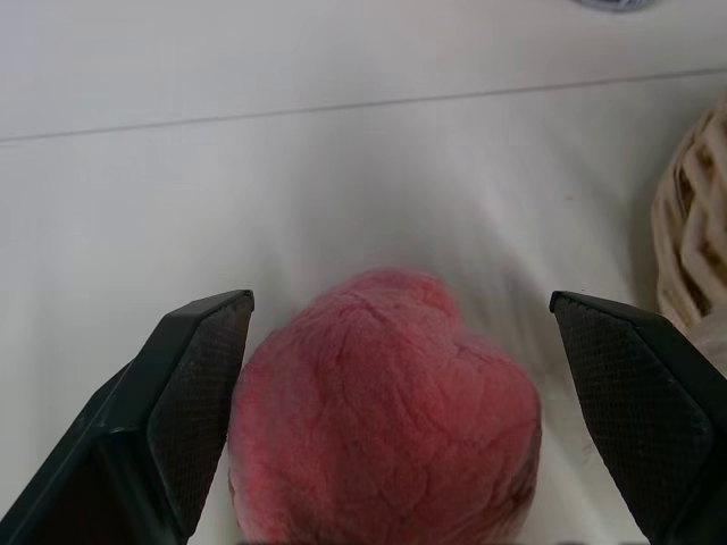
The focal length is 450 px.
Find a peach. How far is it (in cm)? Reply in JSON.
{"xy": [381, 414], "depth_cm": 6.9}
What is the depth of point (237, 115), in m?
0.191
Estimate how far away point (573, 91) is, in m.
0.206
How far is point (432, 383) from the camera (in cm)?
7.2
